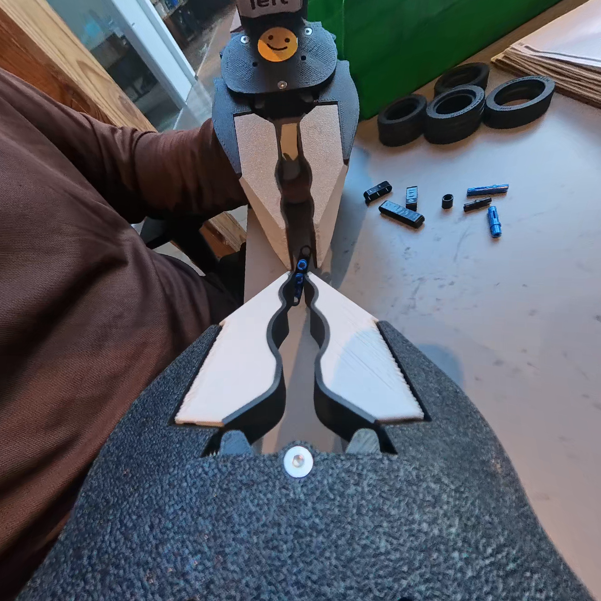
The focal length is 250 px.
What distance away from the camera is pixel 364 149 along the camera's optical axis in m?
0.266

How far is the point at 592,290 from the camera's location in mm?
131

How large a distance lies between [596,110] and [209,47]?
6.152m

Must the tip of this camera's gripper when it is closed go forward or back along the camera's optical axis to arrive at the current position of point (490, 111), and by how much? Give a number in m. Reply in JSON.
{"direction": "forward", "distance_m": 0.050}

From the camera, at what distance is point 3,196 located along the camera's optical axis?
0.194 meters

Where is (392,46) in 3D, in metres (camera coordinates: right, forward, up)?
(0.086, 0.236, 0.237)

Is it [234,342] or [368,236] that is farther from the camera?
[368,236]

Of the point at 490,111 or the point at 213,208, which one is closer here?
the point at 490,111

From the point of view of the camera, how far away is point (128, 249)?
0.894 ft

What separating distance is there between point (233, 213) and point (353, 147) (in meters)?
1.487

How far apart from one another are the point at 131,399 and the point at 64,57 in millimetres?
790

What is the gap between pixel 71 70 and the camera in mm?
549

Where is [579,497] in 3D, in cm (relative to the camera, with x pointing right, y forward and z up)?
(11.2, 10.1, -7.9)

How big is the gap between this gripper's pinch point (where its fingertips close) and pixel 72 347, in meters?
0.190

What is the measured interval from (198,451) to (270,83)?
196 millimetres

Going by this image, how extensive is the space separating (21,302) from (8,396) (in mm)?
65

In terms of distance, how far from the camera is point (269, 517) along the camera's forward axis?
4.4 centimetres

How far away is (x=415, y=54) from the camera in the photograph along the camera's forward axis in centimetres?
24.7

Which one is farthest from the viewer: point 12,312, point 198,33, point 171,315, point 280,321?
point 198,33

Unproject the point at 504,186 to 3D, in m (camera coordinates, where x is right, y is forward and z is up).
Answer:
(0.140, 0.173, 0.078)

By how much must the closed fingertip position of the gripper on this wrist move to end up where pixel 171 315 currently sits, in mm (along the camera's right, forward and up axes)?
(-130, 101, -30)

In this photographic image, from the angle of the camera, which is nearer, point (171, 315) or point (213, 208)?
point (171, 315)

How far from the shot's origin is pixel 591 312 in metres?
0.127

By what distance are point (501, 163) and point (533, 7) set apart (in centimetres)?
20.3

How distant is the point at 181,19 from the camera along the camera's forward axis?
4.461 m

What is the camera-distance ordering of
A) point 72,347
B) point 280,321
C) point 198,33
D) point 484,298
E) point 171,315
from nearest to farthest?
point 280,321
point 484,298
point 72,347
point 171,315
point 198,33

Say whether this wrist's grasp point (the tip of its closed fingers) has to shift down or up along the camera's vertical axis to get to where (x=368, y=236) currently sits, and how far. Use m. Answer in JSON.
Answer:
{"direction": "up", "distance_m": 0.039}
